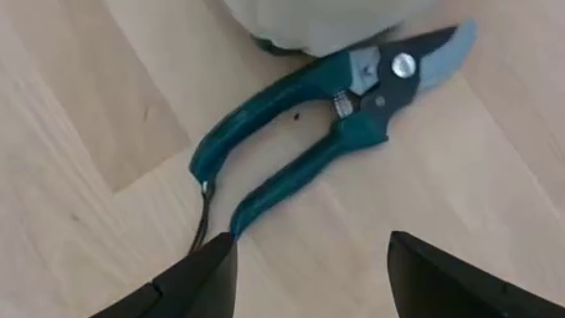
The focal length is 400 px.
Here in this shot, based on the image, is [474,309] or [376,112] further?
[376,112]

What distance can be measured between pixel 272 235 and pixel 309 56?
0.097 meters

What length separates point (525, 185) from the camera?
210 millimetres

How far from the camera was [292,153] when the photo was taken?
208 mm

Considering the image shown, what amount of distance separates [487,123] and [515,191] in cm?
3.8

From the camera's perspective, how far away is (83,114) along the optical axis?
8.24 inches

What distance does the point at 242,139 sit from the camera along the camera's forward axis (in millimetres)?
195

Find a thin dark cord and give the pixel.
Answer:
(203, 221)

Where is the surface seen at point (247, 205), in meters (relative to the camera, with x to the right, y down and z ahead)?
(-0.017, 0.023, 0.193)

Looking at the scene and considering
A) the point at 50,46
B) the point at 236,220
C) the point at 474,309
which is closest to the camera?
the point at 474,309

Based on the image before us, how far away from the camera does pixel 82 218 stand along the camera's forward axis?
19.9cm

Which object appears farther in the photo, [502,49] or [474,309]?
[502,49]

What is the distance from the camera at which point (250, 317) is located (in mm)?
192

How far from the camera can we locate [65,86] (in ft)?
0.695

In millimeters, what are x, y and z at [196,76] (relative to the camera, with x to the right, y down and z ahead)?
(-46, -44, 215)

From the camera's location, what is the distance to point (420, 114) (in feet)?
0.704

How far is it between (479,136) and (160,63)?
0.570 feet

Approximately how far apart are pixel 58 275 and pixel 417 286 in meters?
0.180
